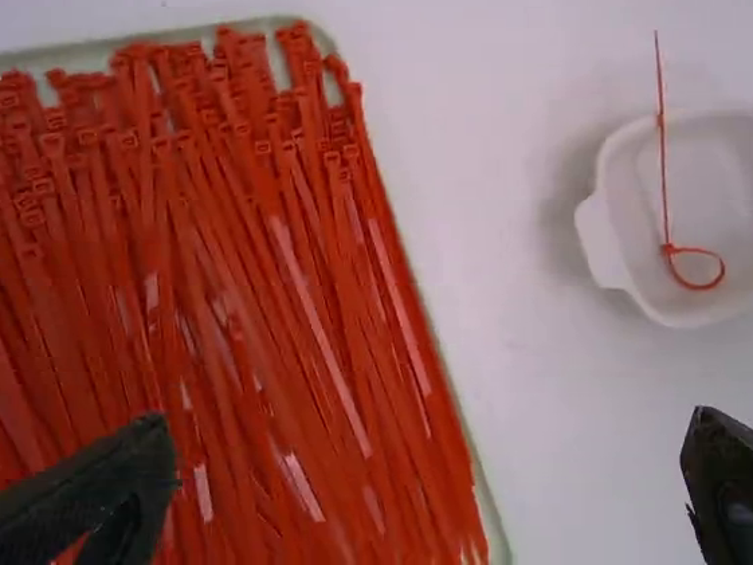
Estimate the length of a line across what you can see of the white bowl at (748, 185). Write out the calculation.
Physical size ≈ 14.8 cm
Edge pixels: (675, 111), (732, 316)
Size in the image = sqrt((732 - 675)^2 + (316 - 111)^2) = 213 px
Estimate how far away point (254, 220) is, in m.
0.286
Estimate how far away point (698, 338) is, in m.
0.392
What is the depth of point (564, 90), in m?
0.388
